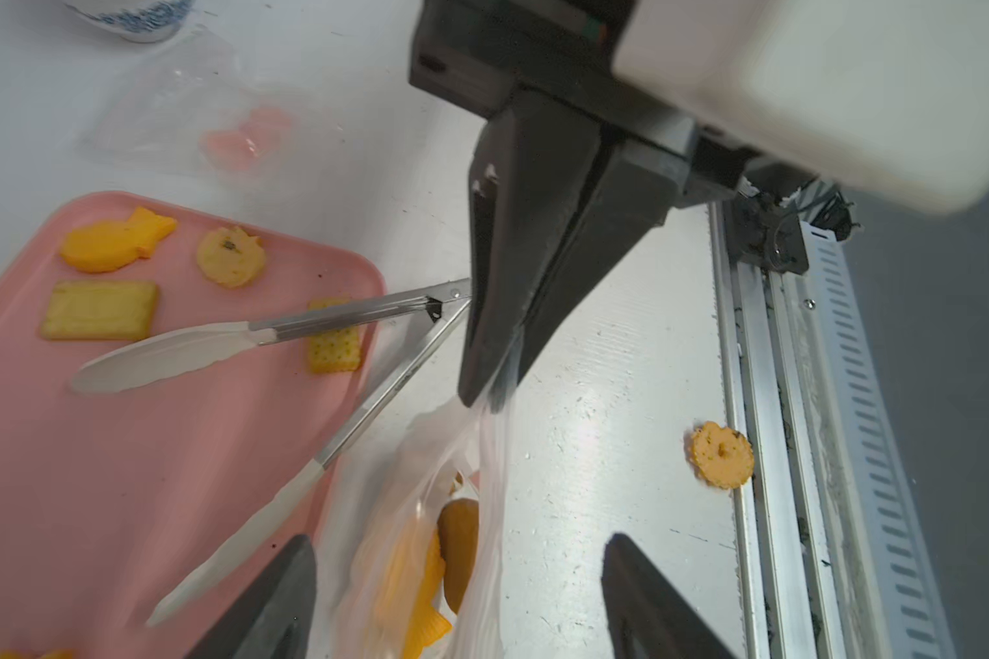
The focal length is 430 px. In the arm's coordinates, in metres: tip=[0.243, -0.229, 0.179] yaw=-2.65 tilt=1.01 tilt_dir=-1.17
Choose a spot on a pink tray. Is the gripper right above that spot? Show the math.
Pink tray: pixel (25, 505)
Going straight down, the gripper lands at: (404, 565)
Error right in the picture ≈ -0.194 m
Error up in the picture ≈ 0.026 m
Picture right, in the arm's axes = (cos(yaw), sin(yaw)) = (cos(-2.65), sin(-2.65)) = (-0.882, -0.472)
Picture up, in the arm's axes = (-sin(yaw), cos(yaw)) = (0.472, -0.882)
Move = error right × picture right + error up × picture up = -0.194 × (-0.882, -0.472) + 0.026 × (0.472, -0.882) = (0.183, 0.069) m
Goal = tip + move = (0.243, -0.229) + (0.183, 0.069) = (0.426, -0.160) m
Length of the move = √(0.183² + 0.069²) = 0.196 m
Lined up (within 0.02 m)? 0.196 ≥ 0.02, so no
